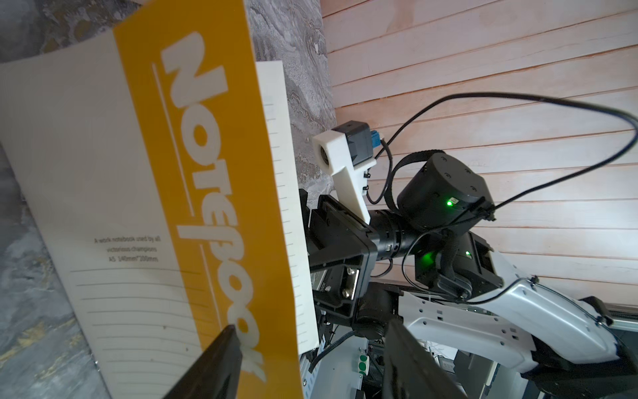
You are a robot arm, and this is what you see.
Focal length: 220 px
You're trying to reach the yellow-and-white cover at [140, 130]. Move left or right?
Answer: left
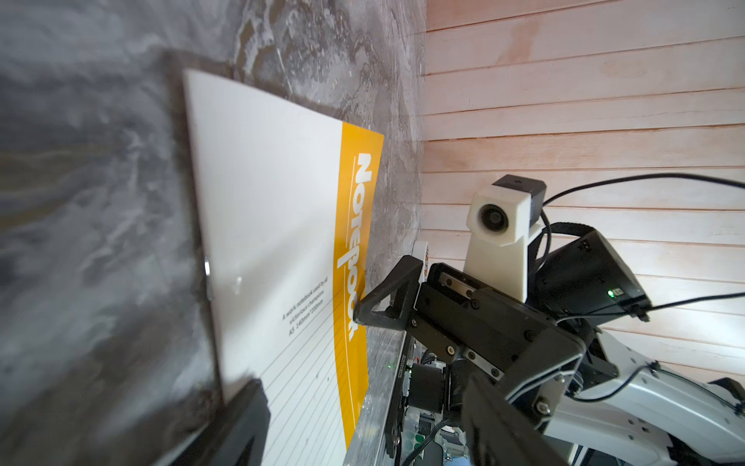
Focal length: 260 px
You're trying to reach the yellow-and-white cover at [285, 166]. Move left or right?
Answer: left
